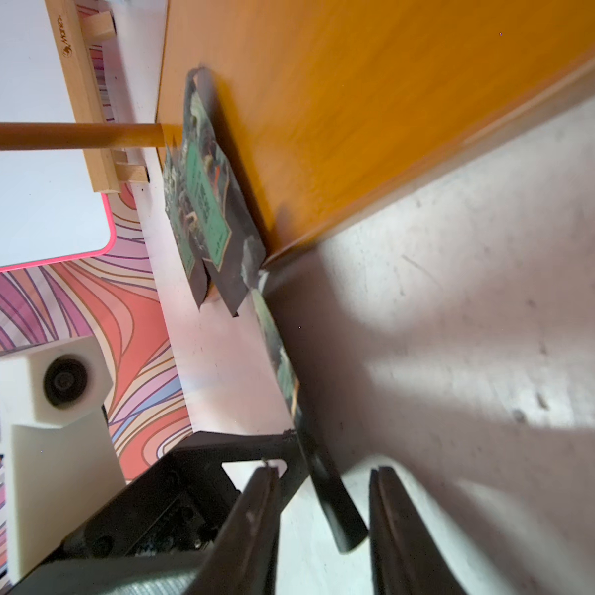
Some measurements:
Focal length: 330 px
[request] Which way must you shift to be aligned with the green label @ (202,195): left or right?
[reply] left
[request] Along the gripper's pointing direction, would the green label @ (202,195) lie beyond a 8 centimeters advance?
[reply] yes
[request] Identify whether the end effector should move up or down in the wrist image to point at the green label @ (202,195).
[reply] up
